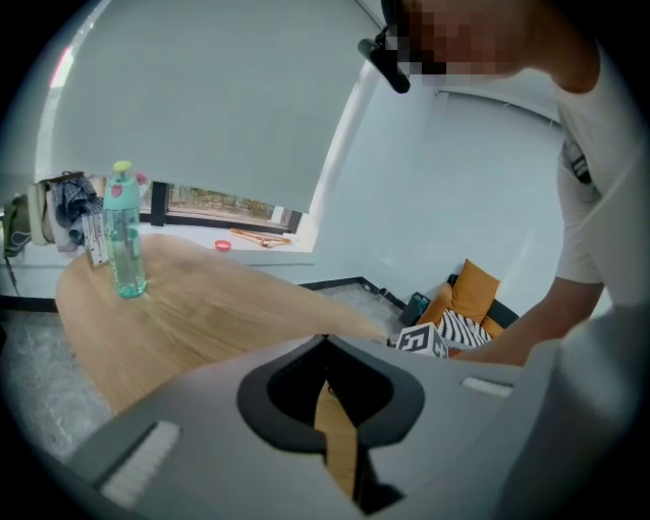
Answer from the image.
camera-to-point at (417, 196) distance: 4.8 ft
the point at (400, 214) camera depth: 5.3 ft
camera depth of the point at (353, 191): 3.4 ft
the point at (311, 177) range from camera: 3.1 ft
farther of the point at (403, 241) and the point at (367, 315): the point at (403, 241)
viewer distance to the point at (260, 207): 3.6 ft
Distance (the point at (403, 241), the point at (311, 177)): 4.0 ft
